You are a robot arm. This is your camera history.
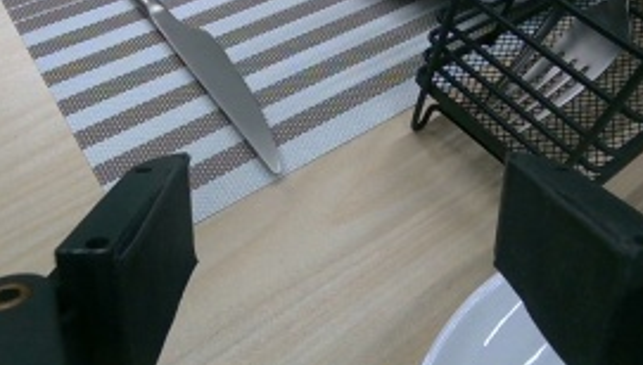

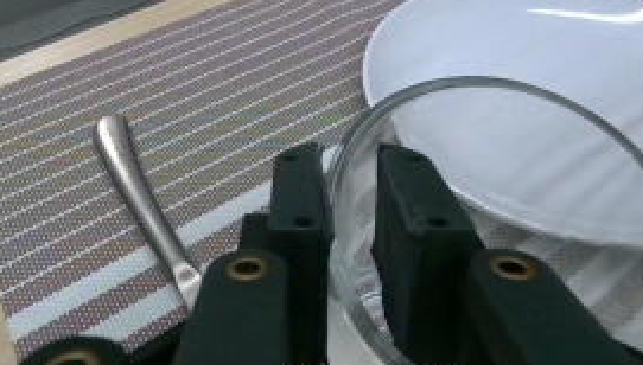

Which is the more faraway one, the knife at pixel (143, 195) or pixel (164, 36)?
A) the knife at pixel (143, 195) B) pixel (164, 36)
B
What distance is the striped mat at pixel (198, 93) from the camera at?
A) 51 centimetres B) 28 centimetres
B
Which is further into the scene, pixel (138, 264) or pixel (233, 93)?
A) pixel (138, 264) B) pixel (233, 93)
B
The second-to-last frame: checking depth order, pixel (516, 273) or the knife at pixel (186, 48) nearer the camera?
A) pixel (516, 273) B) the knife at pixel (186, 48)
A
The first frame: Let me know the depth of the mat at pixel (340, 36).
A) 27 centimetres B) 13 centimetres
A
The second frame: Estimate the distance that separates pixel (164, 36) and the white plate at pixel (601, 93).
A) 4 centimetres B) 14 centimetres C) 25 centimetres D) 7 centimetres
C
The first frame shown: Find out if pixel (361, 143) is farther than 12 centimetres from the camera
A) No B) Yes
B
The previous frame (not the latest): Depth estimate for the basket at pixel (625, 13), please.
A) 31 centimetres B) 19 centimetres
B
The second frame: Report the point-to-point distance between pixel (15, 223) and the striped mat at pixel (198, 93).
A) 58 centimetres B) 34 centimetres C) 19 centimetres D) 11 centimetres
D
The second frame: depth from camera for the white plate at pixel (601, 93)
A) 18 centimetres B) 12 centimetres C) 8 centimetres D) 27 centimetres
D
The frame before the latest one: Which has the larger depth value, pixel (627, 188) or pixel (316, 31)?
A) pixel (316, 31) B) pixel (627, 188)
A
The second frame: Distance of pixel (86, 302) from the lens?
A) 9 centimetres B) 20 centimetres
B
